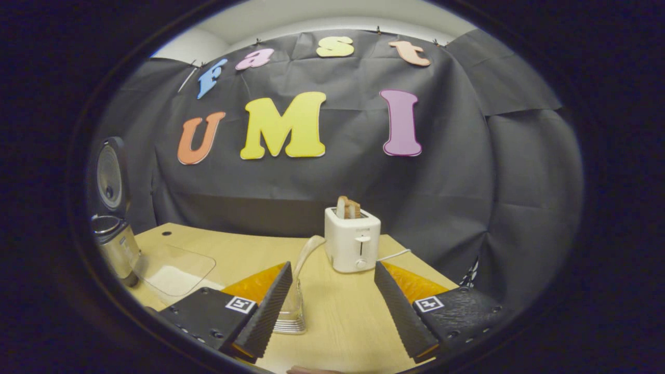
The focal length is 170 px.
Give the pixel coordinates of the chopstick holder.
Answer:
[292, 311]

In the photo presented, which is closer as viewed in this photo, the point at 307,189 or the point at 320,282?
the point at 320,282

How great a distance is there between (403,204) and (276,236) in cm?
53.8

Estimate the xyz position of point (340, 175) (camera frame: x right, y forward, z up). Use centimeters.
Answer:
(2.0, 58.9, 6.7)

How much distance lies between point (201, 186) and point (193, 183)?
0.071 m

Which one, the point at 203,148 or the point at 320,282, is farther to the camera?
the point at 203,148

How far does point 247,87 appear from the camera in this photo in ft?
1.884

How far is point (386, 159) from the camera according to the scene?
0.569 metres

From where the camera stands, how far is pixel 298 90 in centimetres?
57.3

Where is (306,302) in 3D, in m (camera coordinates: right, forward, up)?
(-0.057, 0.270, -0.261)

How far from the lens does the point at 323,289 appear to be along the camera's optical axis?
0.322m

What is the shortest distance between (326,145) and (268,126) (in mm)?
261

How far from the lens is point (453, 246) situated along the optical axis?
54.0 cm

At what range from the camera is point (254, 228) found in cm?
62.7

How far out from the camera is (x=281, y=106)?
580 millimetres

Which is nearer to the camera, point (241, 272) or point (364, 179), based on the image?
point (241, 272)

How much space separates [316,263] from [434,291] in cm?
42.7

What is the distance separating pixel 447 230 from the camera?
564mm
